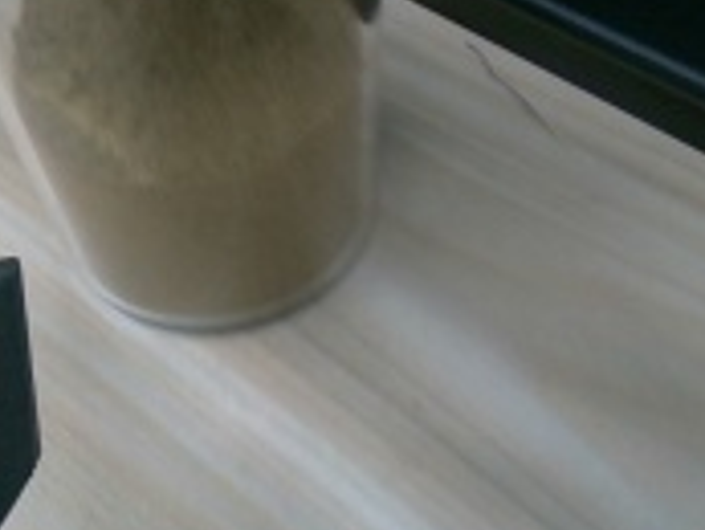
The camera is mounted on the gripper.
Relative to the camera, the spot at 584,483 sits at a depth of 0.164 metres.
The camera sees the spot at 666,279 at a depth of 0.190 metres.
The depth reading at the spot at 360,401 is 0.170 metres.
